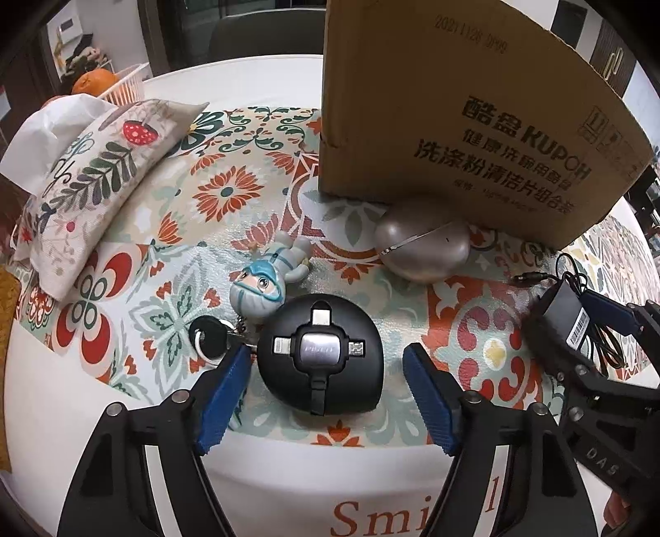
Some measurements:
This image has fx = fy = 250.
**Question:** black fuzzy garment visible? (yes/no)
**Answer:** no

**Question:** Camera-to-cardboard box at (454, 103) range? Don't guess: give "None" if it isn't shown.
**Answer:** about 8.4cm

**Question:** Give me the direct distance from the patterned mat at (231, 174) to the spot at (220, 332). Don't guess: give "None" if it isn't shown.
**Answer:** about 12.4cm

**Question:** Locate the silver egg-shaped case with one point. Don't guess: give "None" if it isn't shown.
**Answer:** (423, 250)

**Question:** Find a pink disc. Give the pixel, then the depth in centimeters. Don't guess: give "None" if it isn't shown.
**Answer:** None

